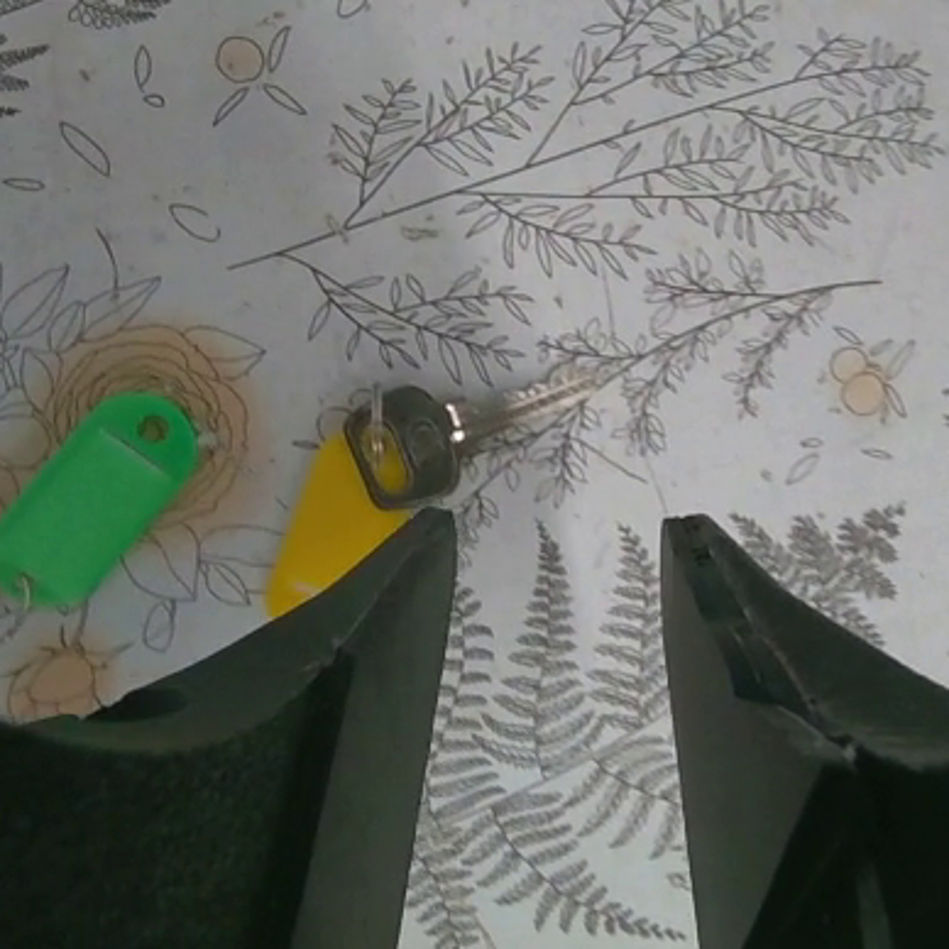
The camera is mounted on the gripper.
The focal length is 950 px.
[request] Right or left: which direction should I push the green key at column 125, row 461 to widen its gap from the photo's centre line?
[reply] Left
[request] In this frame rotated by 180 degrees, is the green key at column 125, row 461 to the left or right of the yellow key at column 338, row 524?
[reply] Right
